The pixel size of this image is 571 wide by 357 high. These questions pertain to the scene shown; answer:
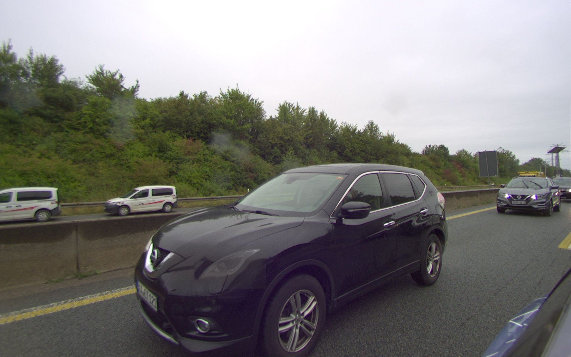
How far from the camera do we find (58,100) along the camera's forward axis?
95.9ft

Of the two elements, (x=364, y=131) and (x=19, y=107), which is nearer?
(x=19, y=107)

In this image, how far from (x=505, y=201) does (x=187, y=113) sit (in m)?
29.6

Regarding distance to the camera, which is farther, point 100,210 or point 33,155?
point 33,155

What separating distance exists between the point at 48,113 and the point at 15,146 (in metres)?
5.63

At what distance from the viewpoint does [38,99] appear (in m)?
27.2

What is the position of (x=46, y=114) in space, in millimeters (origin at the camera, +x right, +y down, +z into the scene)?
(-22120, -5476, 27818)

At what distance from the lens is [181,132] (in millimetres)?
33211

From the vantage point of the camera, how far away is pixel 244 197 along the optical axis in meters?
3.85

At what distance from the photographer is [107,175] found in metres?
25.9

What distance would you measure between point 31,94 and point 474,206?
36.6m

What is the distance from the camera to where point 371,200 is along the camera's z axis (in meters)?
3.81

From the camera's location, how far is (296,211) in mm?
4537

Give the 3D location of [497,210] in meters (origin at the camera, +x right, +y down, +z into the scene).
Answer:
(9.94, 1.54, 13.57)

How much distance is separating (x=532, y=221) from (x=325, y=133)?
43.0 m

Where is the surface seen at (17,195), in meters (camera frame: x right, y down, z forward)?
(-13.78, 1.02, 15.40)

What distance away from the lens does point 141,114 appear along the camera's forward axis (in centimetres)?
3202

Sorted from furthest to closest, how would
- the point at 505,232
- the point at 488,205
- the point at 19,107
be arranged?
the point at 19,107
the point at 488,205
the point at 505,232

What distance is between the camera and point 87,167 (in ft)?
84.4

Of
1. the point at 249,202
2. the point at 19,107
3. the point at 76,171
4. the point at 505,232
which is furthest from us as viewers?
the point at 19,107

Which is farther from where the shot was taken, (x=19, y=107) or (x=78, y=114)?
(x=78, y=114)

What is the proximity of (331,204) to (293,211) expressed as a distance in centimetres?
63

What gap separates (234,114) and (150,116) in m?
11.3
